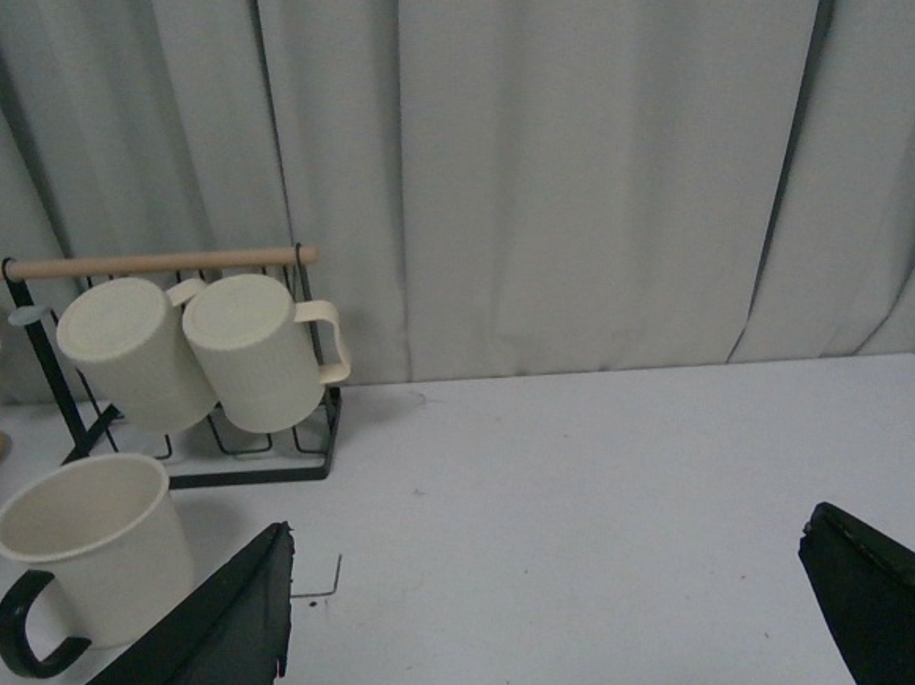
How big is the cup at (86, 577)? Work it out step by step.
Real size ≈ 11.2 cm
Edges: (55, 469), (106, 646)
Size in the image = √((106 − 55)² + (646 − 469)²) = 184 px
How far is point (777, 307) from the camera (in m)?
0.617
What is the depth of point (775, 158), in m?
0.520
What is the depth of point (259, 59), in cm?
44.8
